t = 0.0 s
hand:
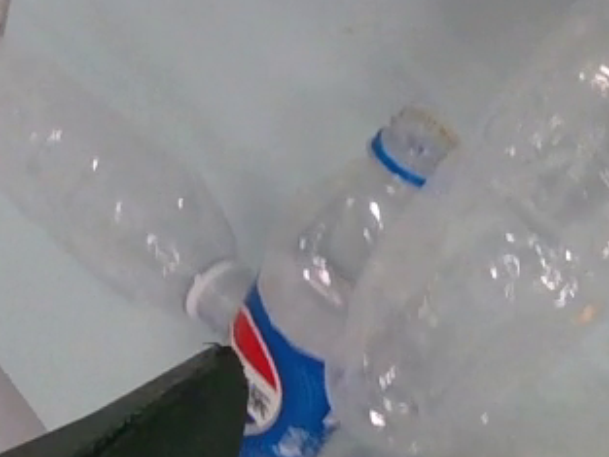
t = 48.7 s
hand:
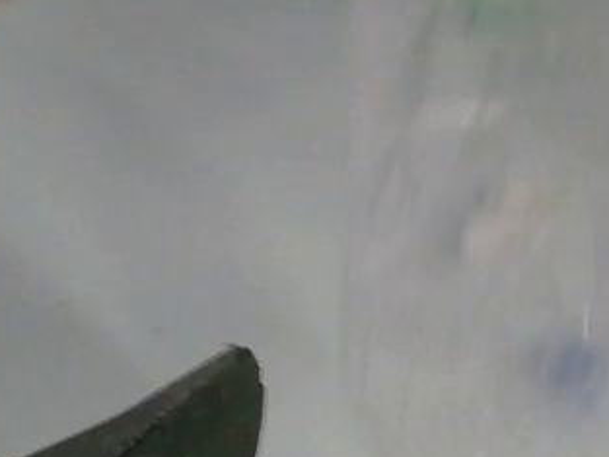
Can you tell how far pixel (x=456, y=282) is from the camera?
16.4 inches
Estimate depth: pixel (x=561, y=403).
14.3 inches
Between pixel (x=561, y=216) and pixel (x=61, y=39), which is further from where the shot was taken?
Pixel (x=61, y=39)
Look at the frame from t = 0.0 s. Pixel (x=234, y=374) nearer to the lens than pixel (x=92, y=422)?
Nope
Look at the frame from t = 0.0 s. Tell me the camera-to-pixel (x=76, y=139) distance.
18.1 inches
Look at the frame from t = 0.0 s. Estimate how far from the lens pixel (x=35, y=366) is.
23.4 inches
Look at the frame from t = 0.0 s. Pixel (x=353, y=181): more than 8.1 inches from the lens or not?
Yep
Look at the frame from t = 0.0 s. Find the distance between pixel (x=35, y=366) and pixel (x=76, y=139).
7.9 inches
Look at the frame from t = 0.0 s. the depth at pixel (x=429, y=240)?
10.5 inches
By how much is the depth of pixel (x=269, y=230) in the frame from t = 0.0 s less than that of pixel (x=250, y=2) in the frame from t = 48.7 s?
7.7 inches
